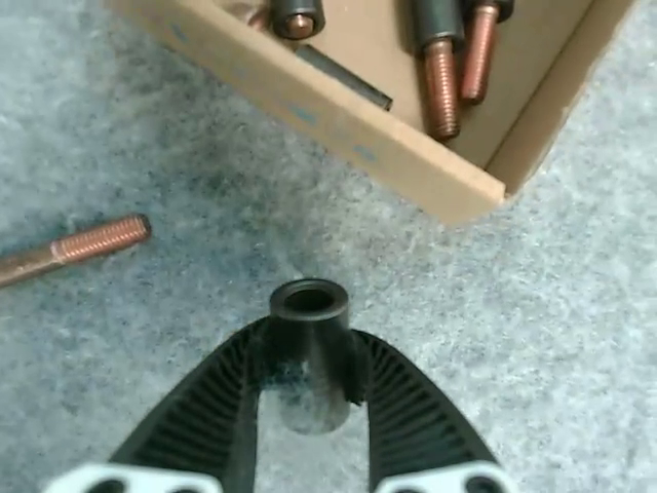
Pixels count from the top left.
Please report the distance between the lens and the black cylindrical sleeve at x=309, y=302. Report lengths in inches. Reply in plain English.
The estimated depth of the black cylindrical sleeve at x=309, y=302 from the camera is 4.4 in.
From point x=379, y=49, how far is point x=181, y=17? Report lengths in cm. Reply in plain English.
The 3D distance between point x=379, y=49 and point x=181, y=17 comes to 6.9 cm.
